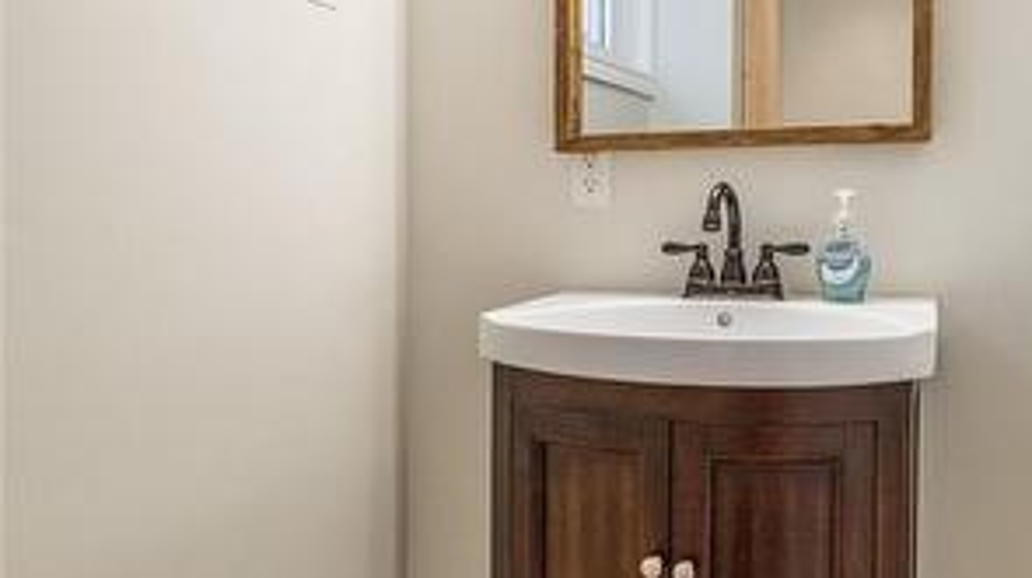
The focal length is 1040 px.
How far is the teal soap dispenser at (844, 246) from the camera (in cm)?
172.0
